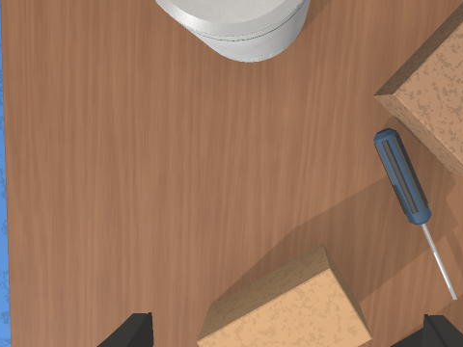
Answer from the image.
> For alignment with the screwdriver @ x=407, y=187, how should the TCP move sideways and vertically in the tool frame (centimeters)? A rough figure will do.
8 cm right, then 3 cm up
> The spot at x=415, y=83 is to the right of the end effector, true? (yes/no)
Yes
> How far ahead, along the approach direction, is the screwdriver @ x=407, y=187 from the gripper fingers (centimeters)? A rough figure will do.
11 cm
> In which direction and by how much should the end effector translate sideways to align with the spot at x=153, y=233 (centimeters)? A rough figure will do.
9 cm left
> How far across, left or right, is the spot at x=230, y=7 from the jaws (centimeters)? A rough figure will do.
2 cm left
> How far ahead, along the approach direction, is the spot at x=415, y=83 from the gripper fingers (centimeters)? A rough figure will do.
8 cm
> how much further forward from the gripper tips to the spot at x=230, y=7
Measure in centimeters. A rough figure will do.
2 cm
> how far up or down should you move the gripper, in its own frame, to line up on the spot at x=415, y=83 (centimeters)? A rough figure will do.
10 cm up
